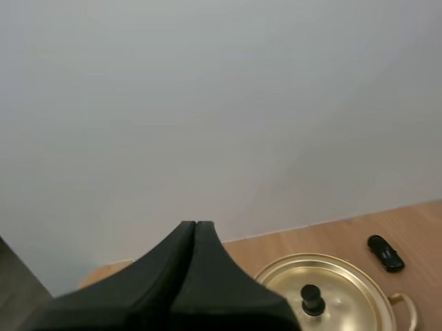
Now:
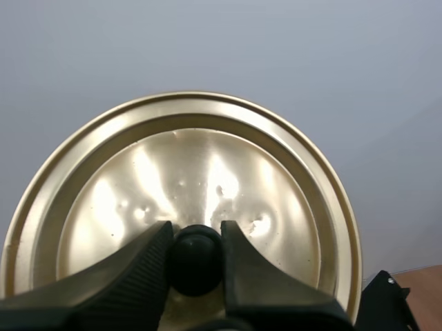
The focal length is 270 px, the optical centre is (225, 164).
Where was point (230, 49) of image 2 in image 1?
out of view
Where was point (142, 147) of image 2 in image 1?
out of view
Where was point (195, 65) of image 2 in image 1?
out of view
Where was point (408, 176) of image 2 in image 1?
out of view
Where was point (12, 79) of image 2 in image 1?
[114, 20]
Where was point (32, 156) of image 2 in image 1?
[134, 78]
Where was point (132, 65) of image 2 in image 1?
out of view
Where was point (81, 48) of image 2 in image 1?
out of view
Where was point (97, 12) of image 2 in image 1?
out of view
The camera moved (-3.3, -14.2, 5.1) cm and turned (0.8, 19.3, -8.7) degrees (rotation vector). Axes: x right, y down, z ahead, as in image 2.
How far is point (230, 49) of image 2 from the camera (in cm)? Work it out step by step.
In image 1: out of view, so can't triangulate
Depth by eye ≈ 30.1 cm
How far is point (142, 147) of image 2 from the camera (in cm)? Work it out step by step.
In image 1: out of view, so can't triangulate
Depth by eye ≈ 15.0 cm
